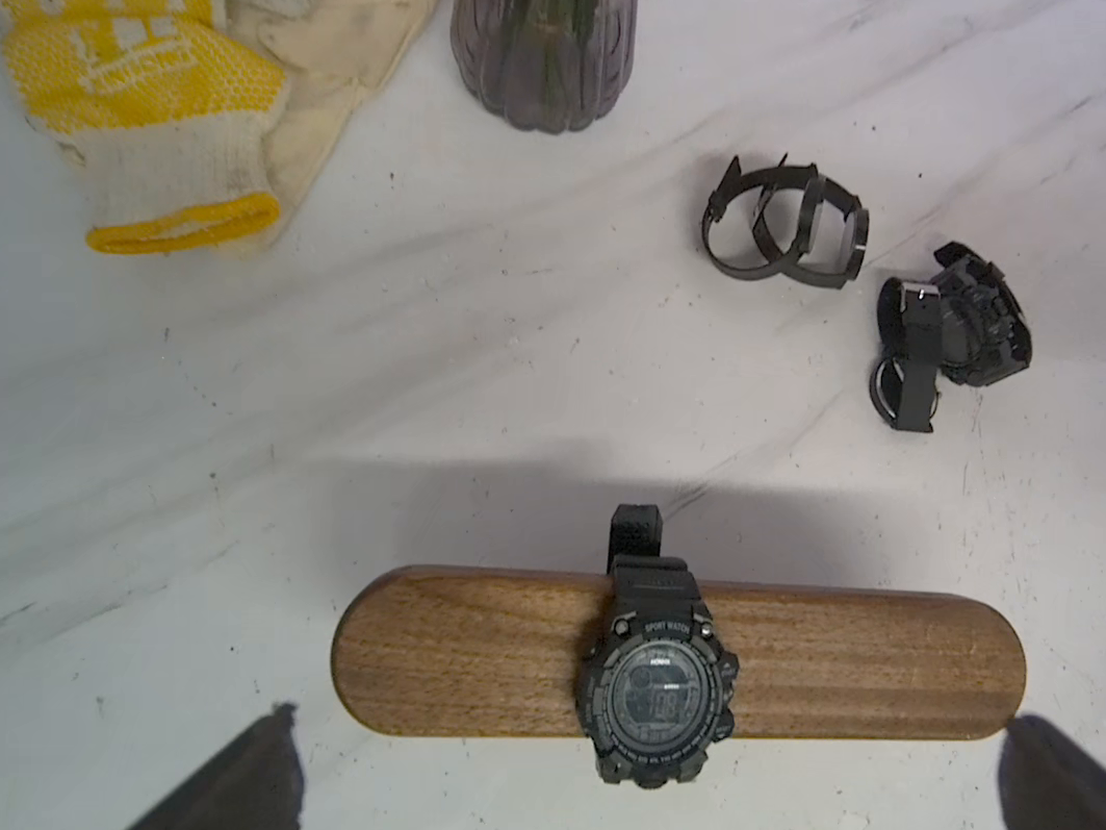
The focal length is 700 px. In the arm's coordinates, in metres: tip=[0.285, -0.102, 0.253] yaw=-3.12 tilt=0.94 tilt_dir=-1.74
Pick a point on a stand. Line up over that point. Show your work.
Stand: at (865, 662)
Spot straight below the gripper: (541, 735)
Offset right in the image ≈ 0.117 m
Offset up in the image ≈ 0.021 m
Image right, in the arm's axes = (cos(yaw), sin(yaw)) = (cos(-3.12), sin(-3.12)) = (-1.000, -0.022)
Image up, in the arm's axes = (-sin(yaw), cos(yaw)) = (0.022, -1.000)
Move = offset right · image right + offset up · image up = 0.117 · (-1.000, -0.022) + 0.021 · (0.022, -1.000) = (-0.117, -0.024) m
New position = tip + move = (0.285, -0.102) + (-0.117, -0.024) = (0.168, -0.126) m
Length of the move = √((-0.117)² + (-0.024)²) = 0.119 m
Lined up already (within 0.02 m)? 0.119 ≥ 0.02, so no
